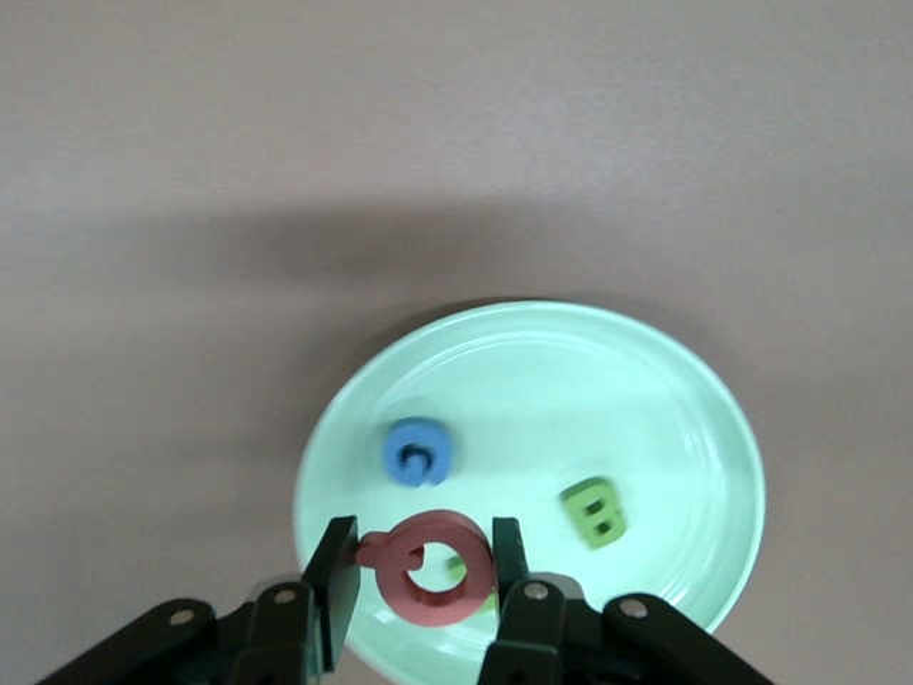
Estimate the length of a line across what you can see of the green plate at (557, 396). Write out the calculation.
Actual span: about 18.2 cm
Edge pixels: (322, 415), (763, 487)
Apparent span = sqrt((763 - 322)^2 + (487 - 415)^2) = 447 px
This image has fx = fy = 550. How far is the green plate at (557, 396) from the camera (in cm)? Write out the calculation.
Distance = focal length * actual span / apparent span = 550 * 18.2 / 447 = 22.4 cm
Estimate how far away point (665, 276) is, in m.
0.229
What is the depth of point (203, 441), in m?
0.251
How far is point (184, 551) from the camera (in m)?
0.266
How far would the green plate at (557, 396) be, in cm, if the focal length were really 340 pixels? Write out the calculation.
Distance = focal length * actual span / apparent span = 340 * 18.2 / 447 = 13.8 cm
